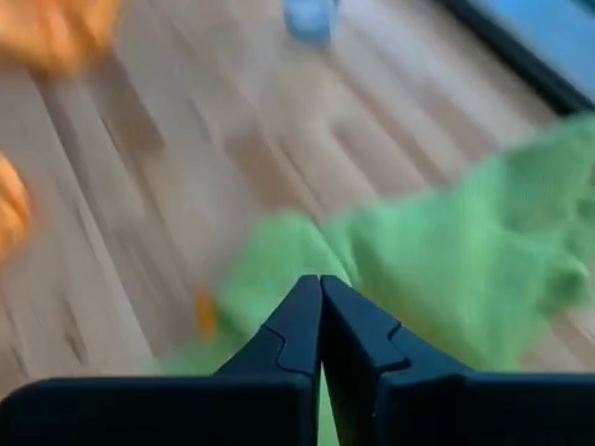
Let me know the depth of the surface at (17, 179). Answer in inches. approx. 13.9 in
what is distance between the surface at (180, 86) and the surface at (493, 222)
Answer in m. approx. 0.316 m
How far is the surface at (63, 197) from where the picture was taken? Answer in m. approx. 0.359 m
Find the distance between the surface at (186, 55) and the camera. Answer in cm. approx. 42.0 cm
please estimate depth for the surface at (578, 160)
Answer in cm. approx. 30.2 cm
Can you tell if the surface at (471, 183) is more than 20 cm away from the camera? yes
